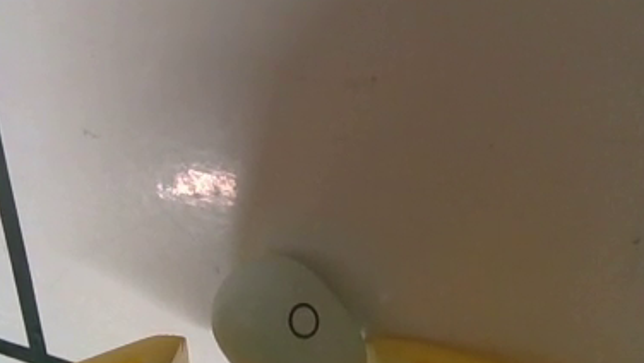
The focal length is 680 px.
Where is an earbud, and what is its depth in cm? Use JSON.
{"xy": [292, 339], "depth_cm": 8.4}
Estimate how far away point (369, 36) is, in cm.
7.4
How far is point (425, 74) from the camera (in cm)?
7.3
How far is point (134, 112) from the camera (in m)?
0.091
